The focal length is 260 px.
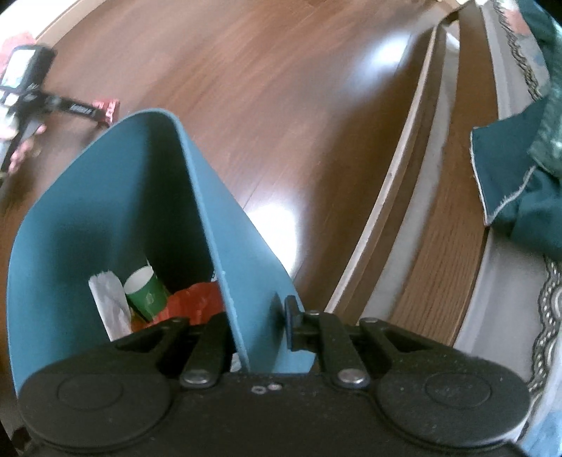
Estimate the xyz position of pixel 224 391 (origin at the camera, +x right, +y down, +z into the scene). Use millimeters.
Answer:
(-12, 34, 51)

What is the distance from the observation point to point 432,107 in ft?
1.699

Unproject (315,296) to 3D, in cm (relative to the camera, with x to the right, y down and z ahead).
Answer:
(6.5, 10.3, 45.7)

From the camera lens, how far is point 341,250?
47.7cm

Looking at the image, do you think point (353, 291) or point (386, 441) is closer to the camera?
point (386, 441)

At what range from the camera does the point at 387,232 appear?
0.454m

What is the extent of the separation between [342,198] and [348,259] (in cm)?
11.6

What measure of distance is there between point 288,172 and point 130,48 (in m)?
0.410

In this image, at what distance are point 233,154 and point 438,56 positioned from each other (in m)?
0.728

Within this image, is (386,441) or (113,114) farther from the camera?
(113,114)

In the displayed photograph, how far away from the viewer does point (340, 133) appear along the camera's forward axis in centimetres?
48.3

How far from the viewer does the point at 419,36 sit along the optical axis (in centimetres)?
60.6

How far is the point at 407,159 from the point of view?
485mm

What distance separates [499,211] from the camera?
0.636 ft

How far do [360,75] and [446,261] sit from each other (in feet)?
1.537

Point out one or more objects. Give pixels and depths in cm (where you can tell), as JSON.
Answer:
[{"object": "raised wooden ledge", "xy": [432, 225], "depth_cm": 32.7}, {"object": "red scrap", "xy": [197, 302]}, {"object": "bin", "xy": [116, 218]}, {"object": "green cup", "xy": [146, 295]}]

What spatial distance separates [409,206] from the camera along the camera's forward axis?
0.462m

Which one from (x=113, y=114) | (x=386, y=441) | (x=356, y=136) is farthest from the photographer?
(x=356, y=136)
